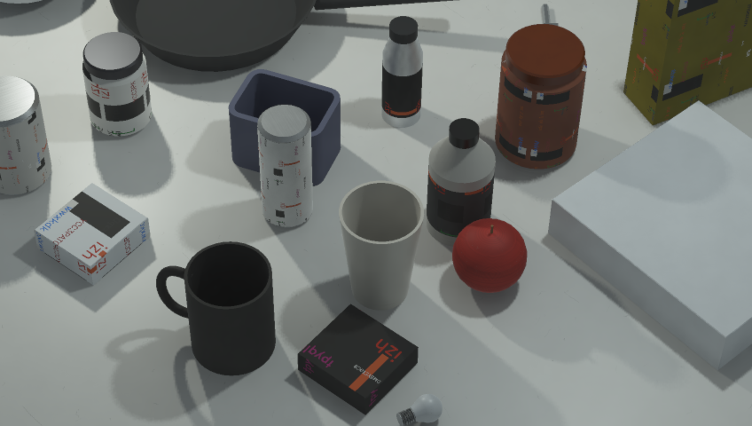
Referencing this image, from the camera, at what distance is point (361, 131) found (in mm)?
1948

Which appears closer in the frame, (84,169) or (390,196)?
(390,196)

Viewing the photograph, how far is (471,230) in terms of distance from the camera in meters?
1.768

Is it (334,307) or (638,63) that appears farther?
(638,63)

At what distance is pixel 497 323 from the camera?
177.2 centimetres

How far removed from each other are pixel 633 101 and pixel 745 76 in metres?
0.127

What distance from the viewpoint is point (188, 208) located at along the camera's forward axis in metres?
1.871

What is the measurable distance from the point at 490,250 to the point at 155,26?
1.763 feet

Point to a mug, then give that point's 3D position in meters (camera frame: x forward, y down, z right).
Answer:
(229,327), at (1.671, 0.107, -0.137)

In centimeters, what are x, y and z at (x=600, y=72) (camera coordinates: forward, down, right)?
(201.4, -15.9, 25.4)

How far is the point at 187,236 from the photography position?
6.051ft

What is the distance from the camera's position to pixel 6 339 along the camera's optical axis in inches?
69.01

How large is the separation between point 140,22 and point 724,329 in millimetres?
774

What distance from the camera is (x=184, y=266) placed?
1817 millimetres

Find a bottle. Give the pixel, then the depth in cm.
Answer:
(402, 74), 189.2 cm

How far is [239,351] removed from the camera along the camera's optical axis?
5.577 ft

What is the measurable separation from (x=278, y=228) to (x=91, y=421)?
0.296m

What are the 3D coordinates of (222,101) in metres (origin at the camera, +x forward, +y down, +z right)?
(1.977, -0.123, -0.170)
